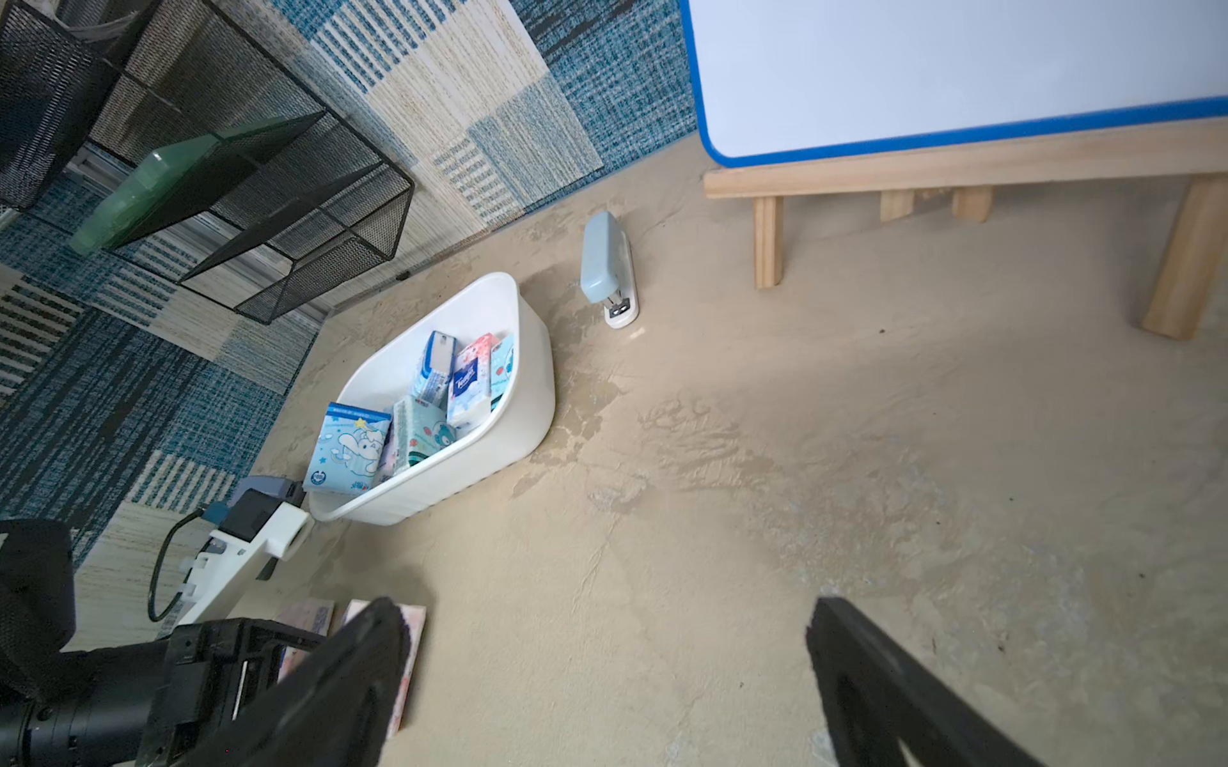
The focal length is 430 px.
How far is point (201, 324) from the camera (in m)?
0.697
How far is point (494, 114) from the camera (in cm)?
49.6
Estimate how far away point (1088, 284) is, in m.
0.210
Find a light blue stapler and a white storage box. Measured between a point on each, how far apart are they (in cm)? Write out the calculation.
Light blue stapler: at (609, 273), depth ≈ 33.2 cm
White storage box: at (532, 397), depth ≈ 33.2 cm
Gap across the image ≈ 10.7 cm
Depth gap = 33.2 − 33.2 = 0.0 cm
Total distance = √(gap across the image² + depth gap²) = √(10.7² + 0.0²) = 10.7 cm
